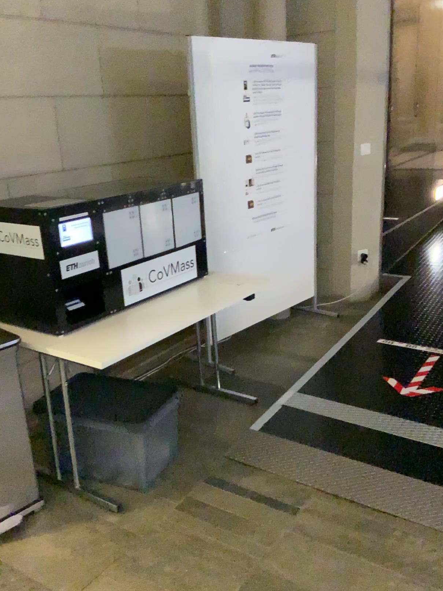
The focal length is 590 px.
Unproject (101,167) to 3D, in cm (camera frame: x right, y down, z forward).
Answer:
(-73, -78, 358)

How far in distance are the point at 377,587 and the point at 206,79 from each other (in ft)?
8.78

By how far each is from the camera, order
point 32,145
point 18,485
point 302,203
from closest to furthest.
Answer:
point 18,485, point 32,145, point 302,203

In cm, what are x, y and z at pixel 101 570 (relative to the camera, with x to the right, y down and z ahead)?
(-43, 98, 208)

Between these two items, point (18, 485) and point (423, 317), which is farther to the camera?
point (423, 317)

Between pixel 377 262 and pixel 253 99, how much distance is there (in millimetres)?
1874

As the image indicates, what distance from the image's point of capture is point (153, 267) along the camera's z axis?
2780mm

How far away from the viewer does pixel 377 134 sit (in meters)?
4.50

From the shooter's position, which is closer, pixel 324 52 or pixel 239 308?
pixel 239 308

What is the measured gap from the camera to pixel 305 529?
2239mm

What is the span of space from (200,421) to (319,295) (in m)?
2.00

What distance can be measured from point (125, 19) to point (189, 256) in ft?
5.38

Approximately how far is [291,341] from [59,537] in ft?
7.23

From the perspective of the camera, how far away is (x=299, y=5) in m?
4.29

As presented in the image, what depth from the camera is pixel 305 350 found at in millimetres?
3884

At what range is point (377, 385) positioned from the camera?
10.6 feet

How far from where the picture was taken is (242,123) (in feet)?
11.9

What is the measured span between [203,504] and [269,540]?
341 millimetres

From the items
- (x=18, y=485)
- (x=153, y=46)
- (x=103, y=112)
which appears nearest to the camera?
(x=18, y=485)

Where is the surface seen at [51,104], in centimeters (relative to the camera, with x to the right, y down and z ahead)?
(-93, -104, 319)

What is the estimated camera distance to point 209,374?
3540 millimetres

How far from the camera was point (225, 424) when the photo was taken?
3023 mm

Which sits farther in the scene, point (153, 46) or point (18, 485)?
point (153, 46)
